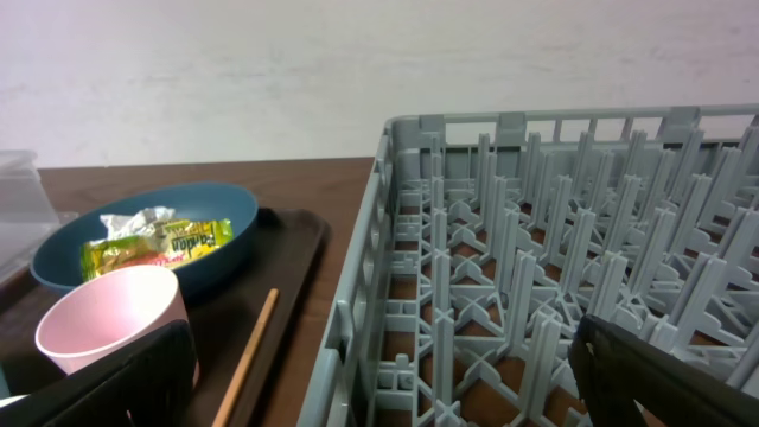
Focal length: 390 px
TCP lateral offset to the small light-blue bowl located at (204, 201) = 207 millimetres left.
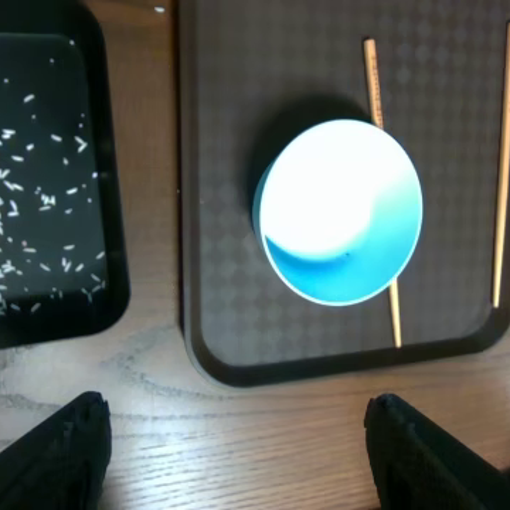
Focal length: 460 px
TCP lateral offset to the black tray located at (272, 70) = 24 millimetres right.
